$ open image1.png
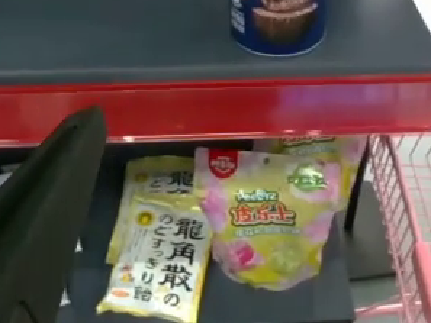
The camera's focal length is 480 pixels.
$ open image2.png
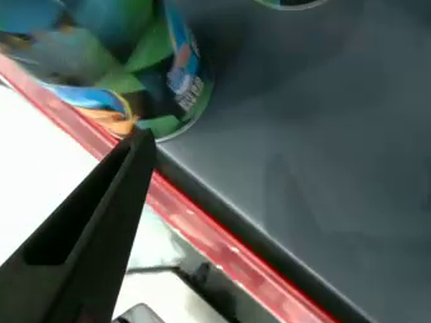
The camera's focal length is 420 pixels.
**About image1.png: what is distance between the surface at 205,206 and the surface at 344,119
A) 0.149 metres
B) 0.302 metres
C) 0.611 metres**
B

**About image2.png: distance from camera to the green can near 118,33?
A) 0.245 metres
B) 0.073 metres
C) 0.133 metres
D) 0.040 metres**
C

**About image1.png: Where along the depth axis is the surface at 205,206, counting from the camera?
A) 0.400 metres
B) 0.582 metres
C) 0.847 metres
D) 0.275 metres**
B

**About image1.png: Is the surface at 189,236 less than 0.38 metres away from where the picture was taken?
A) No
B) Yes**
A

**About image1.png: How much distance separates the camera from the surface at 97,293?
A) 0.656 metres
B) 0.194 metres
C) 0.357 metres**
A

